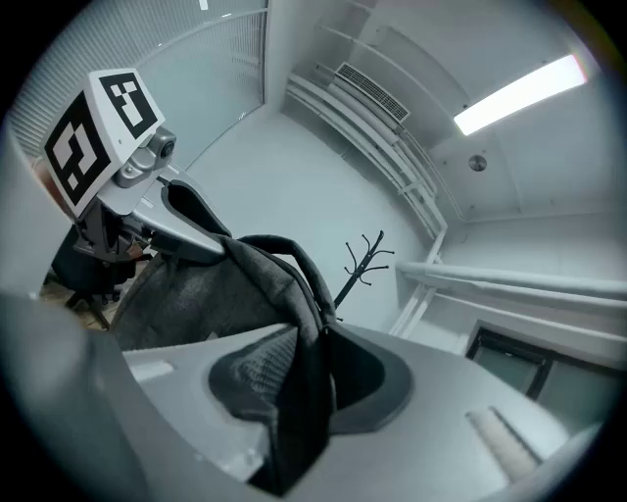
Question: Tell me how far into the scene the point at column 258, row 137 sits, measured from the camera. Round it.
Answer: about 1.6 m

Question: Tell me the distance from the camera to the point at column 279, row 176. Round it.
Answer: about 1.6 m

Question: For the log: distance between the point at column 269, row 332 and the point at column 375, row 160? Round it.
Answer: about 2.1 m

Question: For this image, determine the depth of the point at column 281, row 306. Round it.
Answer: about 0.1 m

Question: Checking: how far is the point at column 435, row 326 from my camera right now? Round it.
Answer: about 1.4 m

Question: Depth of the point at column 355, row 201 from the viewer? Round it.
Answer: about 1.9 m

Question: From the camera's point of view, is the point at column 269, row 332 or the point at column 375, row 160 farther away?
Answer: the point at column 375, row 160

